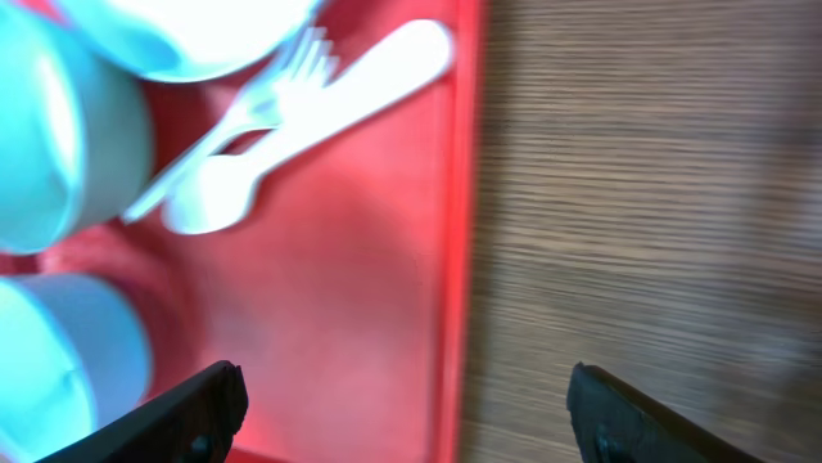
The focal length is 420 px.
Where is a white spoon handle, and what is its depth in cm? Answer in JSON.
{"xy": [409, 58], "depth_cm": 15.9}
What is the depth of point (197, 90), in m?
0.205
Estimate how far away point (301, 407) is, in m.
0.229
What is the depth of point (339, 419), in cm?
22.2
